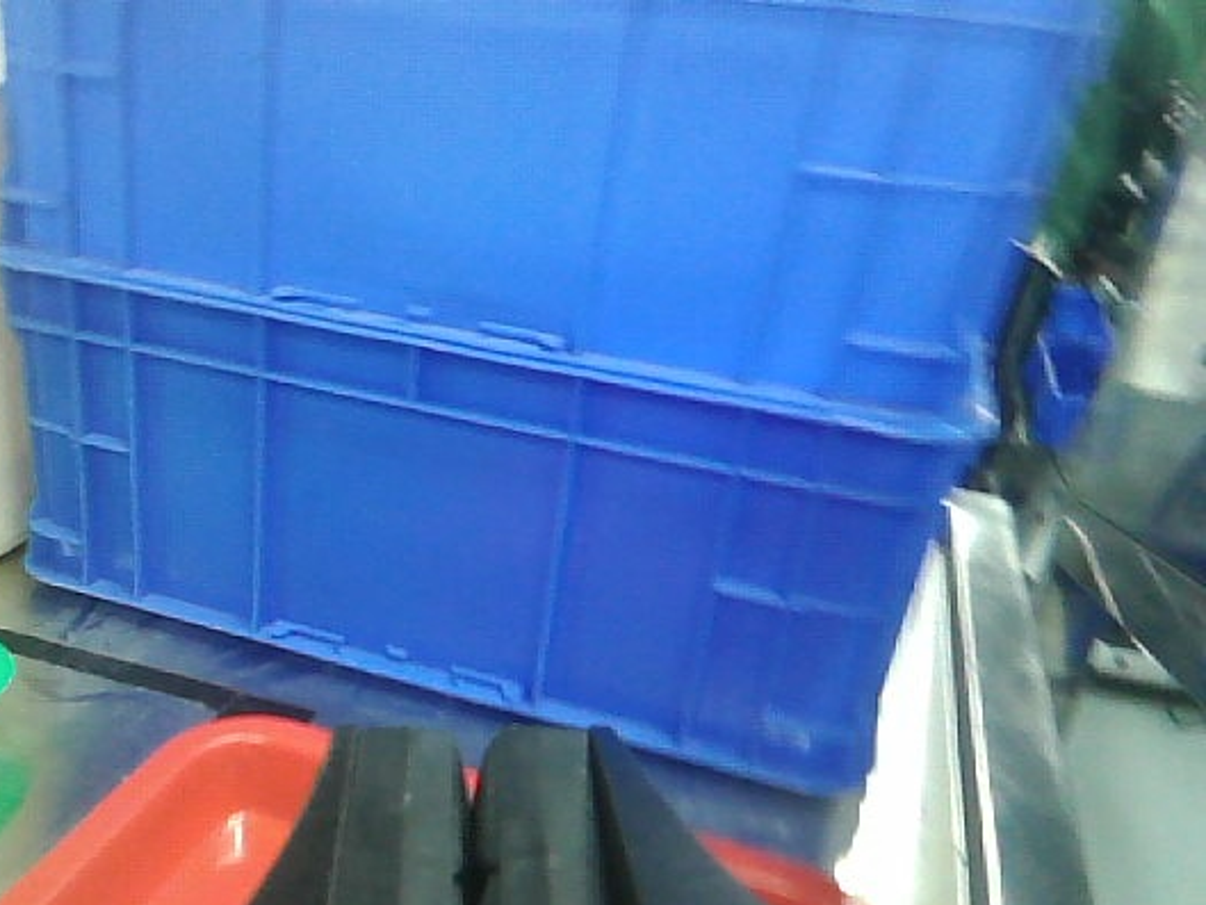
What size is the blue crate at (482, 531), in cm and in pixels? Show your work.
Actual size ≈ 39.2 cm
Edge pixels: (37, 462), (906, 598)
Apparent size = sqrt((906 - 37)^2 + (598 - 462)^2) = 880 px
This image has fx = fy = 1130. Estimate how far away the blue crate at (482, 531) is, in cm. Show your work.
Distance from the camera = focal length * actual size / apparent size = 1130 * 39.2 / 880 = 50.3 cm
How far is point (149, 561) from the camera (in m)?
0.539
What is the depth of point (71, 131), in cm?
47.1
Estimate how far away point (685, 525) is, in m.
0.439
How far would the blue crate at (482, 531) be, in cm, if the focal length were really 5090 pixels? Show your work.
Distance from the camera = focal length * actual size / apparent size = 5090 * 39.2 / 880 = 226.7 cm
